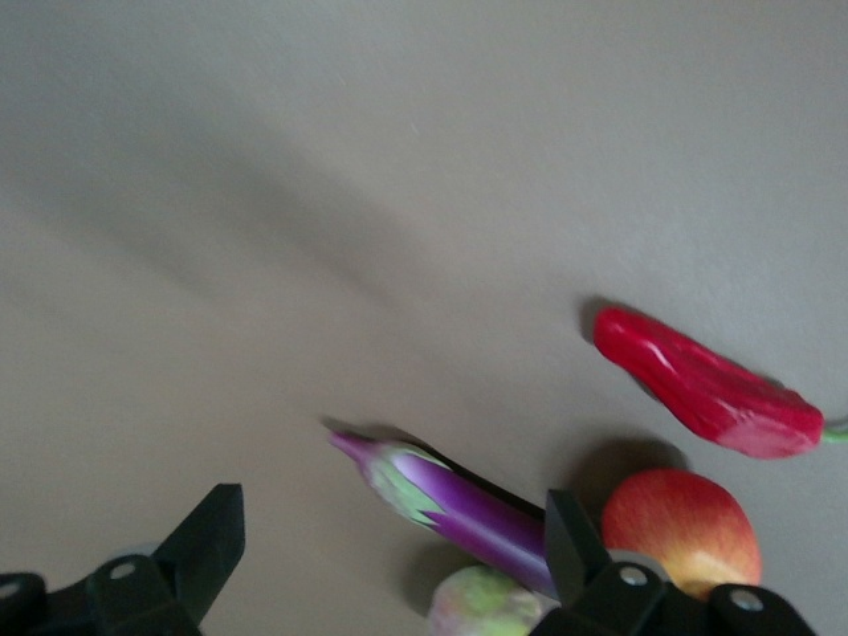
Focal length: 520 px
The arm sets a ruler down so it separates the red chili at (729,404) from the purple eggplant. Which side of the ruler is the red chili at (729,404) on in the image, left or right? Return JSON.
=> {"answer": "right"}
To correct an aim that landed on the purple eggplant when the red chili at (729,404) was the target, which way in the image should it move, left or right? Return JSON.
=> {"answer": "right"}
